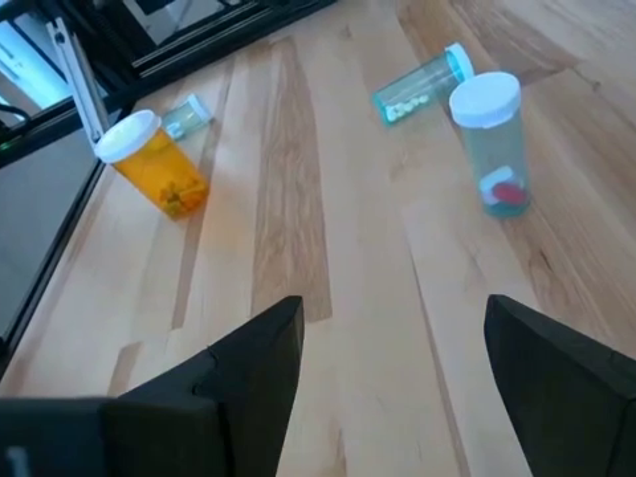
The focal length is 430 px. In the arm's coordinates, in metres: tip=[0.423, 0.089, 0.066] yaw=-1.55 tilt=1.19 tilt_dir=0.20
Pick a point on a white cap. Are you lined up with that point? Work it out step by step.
White cap: at (485, 101)
Spot straight below the gripper: (466, 417)
Offset right in the image: about 0.040 m
Offset up in the image: about 0.090 m
Image right, in the arm's axes = (cos(yaw), sin(yaw)) = (cos(-1.55), sin(-1.55)) = (0.021, -1.000)
Image up, in the arm's axes = (-sin(yaw), cos(yaw)) = (1.000, 0.021)
Move = offset right * image right + offset up * image up = 0.040 * (0.021, -1.000) + 0.090 * (1.000, 0.021) = (0.091, -0.038) m
New position = tip + move = (0.423, 0.089) + (0.091, -0.038) = (0.514, 0.051) m
Distance to move = sqrt(0.091^2 + (-0.038)^2) = 0.099 m
Lined up (within 0.02 m)? 0.099 >= 0.02, so no
